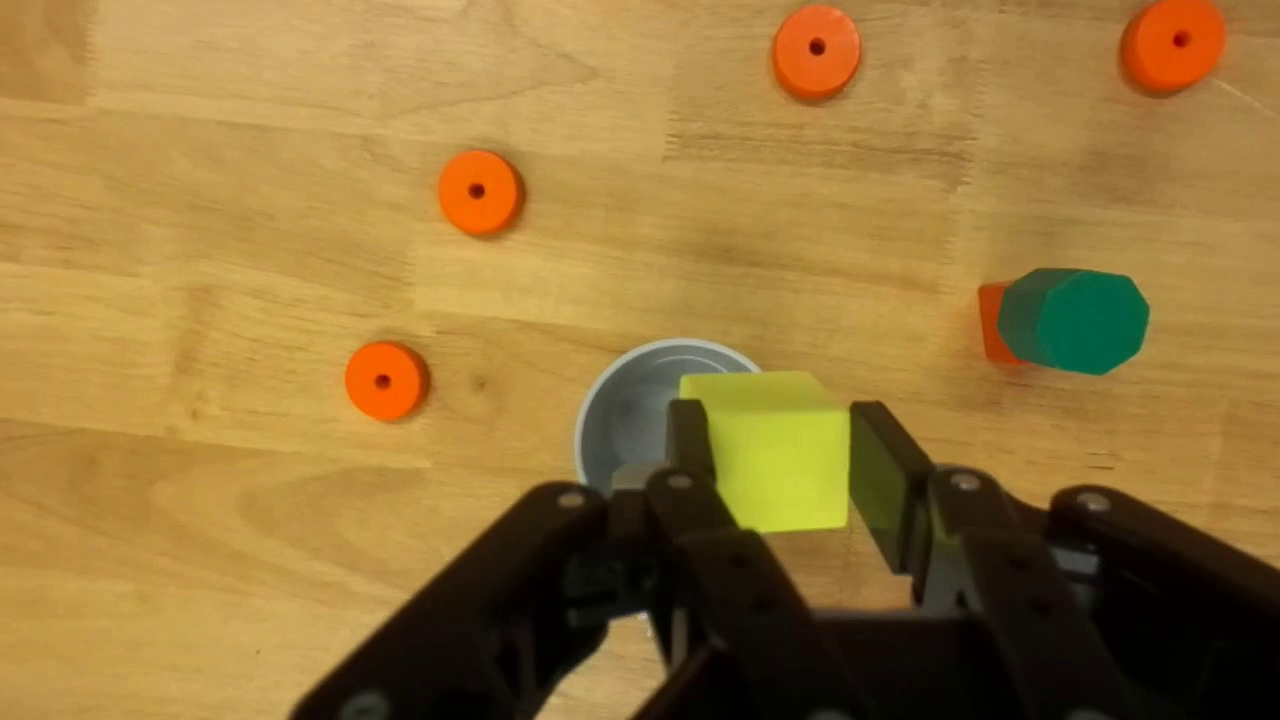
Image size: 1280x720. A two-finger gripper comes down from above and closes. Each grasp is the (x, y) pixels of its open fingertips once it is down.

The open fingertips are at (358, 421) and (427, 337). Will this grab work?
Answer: Yes

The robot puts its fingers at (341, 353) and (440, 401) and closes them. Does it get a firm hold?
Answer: Yes

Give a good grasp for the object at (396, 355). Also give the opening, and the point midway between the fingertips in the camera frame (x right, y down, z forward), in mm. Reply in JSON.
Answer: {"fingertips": [[366, 320], [413, 435]], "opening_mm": 58, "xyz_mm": [-119, 7, 345]}

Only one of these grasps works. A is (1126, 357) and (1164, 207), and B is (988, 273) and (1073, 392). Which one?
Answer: B

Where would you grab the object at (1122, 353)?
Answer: [[1038, 391], [1068, 243]]

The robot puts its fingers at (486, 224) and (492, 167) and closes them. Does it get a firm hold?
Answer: No

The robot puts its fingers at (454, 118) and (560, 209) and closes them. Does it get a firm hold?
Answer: No

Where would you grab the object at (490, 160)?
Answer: [[464, 254], [504, 131]]

